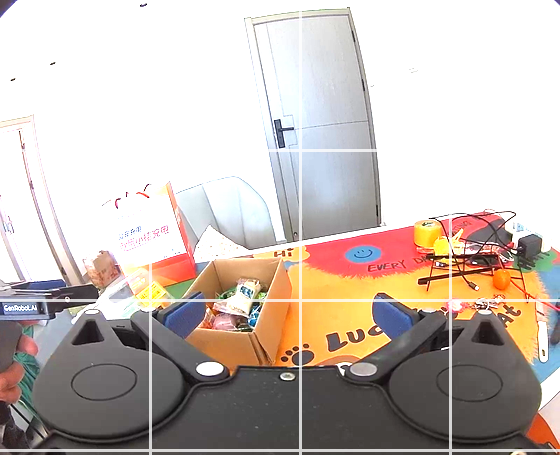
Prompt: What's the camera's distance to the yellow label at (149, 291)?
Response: 0.51 metres

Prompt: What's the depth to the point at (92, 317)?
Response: 0.07 metres

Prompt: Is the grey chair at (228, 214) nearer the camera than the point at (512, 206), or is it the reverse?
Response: The point at (512, 206)

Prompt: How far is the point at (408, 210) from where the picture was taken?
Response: 1.60 metres

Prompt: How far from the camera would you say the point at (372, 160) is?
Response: 2.05 metres

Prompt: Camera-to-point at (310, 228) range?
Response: 2.27 metres

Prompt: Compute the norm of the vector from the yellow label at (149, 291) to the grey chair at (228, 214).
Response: 0.70 metres

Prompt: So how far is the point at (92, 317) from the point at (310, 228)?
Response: 2.21 metres

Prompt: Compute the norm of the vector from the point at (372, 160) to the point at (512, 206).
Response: 1.50 metres

